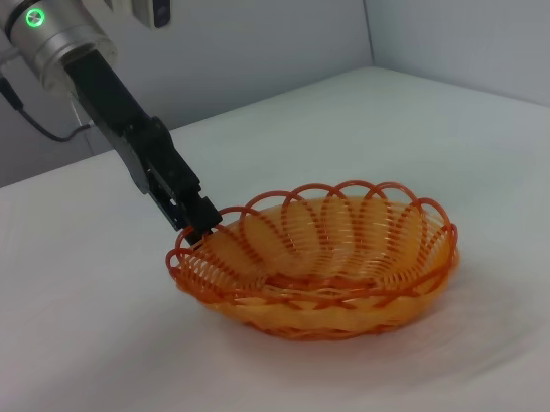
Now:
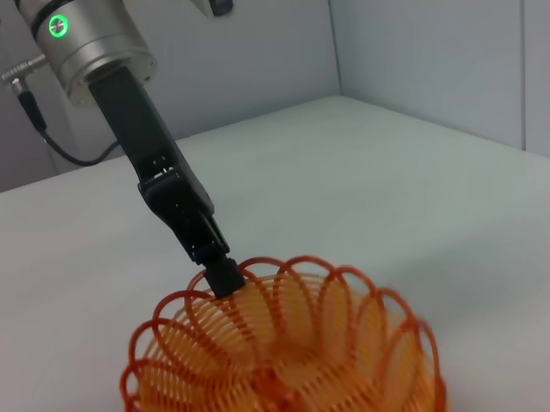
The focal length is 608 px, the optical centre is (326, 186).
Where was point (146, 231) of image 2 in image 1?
hidden
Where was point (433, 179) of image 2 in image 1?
[474, 144]
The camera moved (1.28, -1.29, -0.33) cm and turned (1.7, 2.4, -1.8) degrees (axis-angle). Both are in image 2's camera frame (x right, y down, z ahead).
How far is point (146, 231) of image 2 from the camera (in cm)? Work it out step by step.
Same point in image 1: hidden, so can't triangulate
Estimated depth ≈ 61.8 cm
